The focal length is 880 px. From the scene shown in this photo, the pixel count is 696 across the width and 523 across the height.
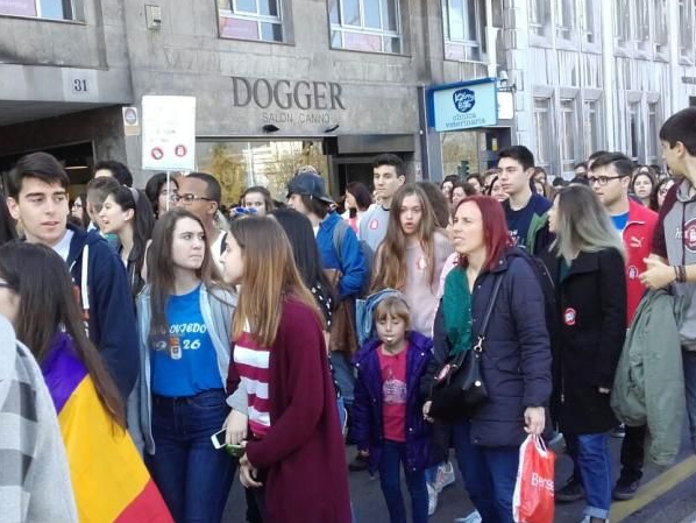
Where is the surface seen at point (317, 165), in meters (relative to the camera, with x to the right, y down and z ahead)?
(-0.60, -1.82, 16.85)

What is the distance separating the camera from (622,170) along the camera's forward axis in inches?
220

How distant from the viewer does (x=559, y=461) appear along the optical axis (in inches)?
236

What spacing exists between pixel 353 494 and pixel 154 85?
9.21 meters

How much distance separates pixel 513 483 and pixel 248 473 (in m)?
1.27

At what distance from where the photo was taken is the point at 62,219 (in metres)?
3.81

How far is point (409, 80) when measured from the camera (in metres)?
18.4

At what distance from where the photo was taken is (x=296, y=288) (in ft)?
10.9

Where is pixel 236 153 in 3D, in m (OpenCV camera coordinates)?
(-1.91, -1.85, 15.01)

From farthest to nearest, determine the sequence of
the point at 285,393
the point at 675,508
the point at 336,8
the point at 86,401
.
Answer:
the point at 336,8 > the point at 675,508 > the point at 285,393 > the point at 86,401

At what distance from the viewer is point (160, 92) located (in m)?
13.4

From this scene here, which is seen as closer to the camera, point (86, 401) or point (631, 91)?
point (86, 401)

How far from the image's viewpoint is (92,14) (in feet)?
41.8

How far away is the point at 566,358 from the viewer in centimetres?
454

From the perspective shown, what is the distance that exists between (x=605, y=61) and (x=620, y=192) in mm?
20317

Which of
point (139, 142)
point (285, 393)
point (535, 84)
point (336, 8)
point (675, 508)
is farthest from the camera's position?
point (535, 84)

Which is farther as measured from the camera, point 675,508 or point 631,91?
point 631,91

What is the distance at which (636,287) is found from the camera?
211 inches

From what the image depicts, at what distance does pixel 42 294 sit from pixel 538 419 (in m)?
2.15

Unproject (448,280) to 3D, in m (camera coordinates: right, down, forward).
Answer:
(0.48, 0.09, 4.24)

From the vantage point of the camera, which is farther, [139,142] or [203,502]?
[139,142]

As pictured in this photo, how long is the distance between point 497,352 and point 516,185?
2.33m

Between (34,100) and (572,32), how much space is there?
15.8m
